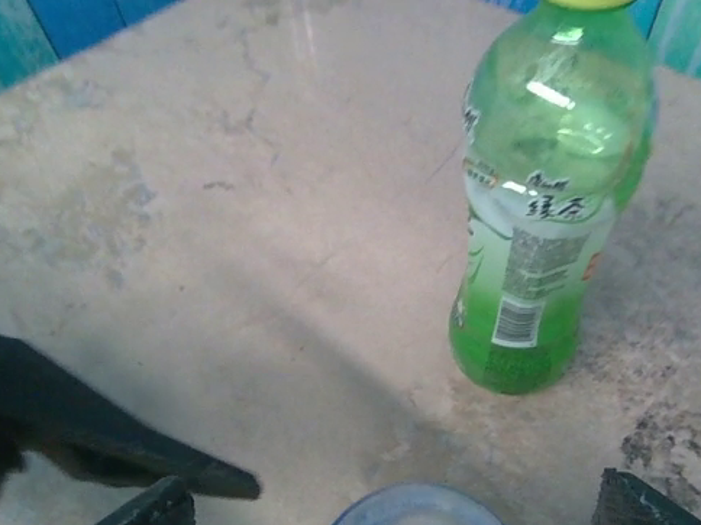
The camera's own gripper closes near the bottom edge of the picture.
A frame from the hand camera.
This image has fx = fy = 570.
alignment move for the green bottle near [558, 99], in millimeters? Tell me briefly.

Shift 49 mm right and 51 mm up.

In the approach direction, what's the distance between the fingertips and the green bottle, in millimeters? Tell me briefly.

I'd say 113 mm.

